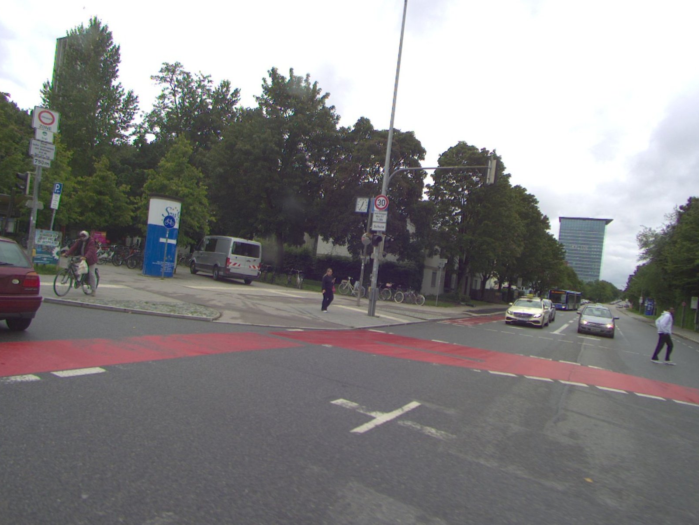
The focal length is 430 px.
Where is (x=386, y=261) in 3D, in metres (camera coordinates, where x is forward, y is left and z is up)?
(37.09, -3.24, 0.07)

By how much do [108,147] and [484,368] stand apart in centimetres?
4373

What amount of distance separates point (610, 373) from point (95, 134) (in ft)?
155

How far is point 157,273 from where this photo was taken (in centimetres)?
2052

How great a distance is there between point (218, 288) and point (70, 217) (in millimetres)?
20139

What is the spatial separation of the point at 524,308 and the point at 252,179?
19.5 metres

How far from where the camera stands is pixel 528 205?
4854cm

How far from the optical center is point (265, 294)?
62.8 feet

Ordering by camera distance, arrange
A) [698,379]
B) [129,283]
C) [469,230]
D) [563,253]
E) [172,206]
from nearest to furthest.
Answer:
[698,379], [129,283], [172,206], [469,230], [563,253]

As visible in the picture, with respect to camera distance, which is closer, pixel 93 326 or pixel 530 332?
pixel 93 326

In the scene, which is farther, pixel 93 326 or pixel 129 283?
pixel 129 283

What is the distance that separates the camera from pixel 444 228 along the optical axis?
34157 mm

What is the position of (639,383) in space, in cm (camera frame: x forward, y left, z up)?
(902, -621, -250)

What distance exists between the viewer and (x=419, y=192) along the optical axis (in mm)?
31026

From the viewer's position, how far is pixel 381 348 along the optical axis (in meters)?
9.65

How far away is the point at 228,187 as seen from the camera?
104ft

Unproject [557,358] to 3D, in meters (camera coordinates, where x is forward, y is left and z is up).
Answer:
(11.30, -5.56, -2.47)

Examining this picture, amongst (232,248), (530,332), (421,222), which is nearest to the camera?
(530,332)

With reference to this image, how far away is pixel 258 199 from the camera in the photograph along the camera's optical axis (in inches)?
1289

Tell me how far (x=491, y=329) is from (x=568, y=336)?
136 inches

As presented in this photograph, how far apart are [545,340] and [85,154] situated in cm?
4486

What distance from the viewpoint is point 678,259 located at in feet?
130
